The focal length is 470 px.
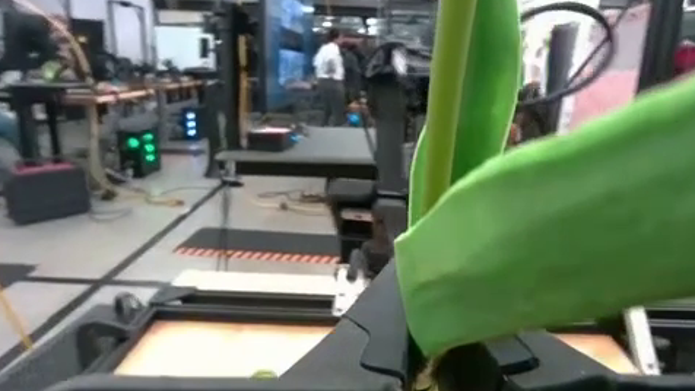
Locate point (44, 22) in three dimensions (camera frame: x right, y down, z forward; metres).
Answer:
(-2.431, -1.390, 3.941)

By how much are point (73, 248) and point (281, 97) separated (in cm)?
254.7

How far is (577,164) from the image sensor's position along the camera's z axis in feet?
0.197

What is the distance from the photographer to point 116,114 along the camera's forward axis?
478.9cm

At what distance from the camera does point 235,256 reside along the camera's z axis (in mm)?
3124

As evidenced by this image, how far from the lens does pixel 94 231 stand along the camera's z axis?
3.558 meters

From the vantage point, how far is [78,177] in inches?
148.76

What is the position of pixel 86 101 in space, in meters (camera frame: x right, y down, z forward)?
(-2.237, -0.808, 4.193)

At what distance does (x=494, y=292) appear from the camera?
6.8 centimetres

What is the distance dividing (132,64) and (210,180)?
1400 mm

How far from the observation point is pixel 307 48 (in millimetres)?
1702

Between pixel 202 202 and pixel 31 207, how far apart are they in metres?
1.241

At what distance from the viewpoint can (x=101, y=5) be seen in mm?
4864

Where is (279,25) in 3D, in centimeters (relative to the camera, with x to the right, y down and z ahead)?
(-18.3, -46.2, 130.5)

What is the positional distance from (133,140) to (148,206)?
106.4 centimetres

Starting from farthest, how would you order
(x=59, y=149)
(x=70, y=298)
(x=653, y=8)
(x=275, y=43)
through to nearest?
1. (x=59, y=149)
2. (x=70, y=298)
3. (x=275, y=43)
4. (x=653, y=8)

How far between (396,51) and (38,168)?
12.725 feet

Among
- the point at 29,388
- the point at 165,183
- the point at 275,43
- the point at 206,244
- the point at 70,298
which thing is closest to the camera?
the point at 29,388

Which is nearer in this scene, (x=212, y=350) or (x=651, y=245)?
(x=651, y=245)

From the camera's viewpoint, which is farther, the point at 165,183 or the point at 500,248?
the point at 165,183

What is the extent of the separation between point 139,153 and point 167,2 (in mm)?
1689

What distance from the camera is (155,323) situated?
0.751 metres

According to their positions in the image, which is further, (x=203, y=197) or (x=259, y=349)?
(x=203, y=197)
